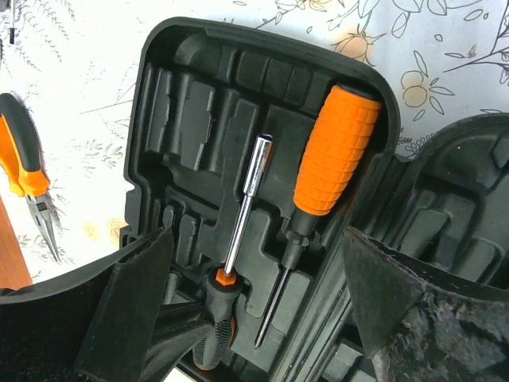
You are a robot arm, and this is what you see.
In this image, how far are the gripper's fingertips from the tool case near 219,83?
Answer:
About 8.3 cm from the tool case near 219,83.
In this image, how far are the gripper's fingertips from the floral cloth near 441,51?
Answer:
About 11.9 cm from the floral cloth near 441,51.
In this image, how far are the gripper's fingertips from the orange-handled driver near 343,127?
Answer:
About 6.3 cm from the orange-handled driver near 343,127.
